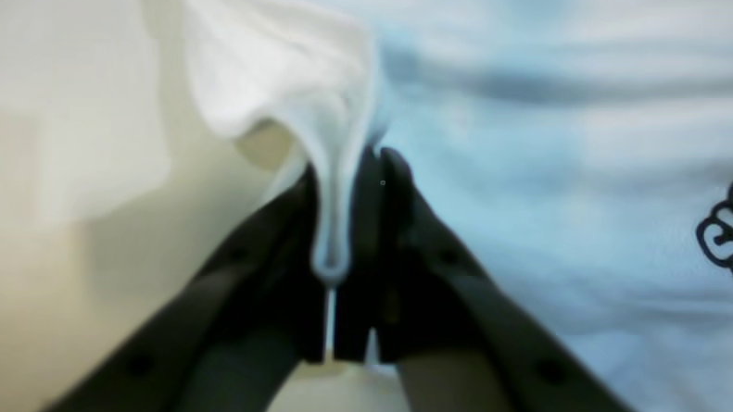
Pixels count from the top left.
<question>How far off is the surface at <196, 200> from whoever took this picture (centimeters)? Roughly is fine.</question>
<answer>The depth is 14 cm.</answer>
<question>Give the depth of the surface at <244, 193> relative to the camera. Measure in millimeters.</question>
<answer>138 mm or so.</answer>
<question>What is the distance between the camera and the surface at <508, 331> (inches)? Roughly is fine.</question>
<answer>It's 3 in away.</answer>
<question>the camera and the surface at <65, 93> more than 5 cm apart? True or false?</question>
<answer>True.</answer>
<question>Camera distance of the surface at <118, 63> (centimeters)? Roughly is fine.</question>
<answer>That's 13 cm.</answer>
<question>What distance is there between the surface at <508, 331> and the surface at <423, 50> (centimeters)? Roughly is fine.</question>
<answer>roughly 9 cm</answer>
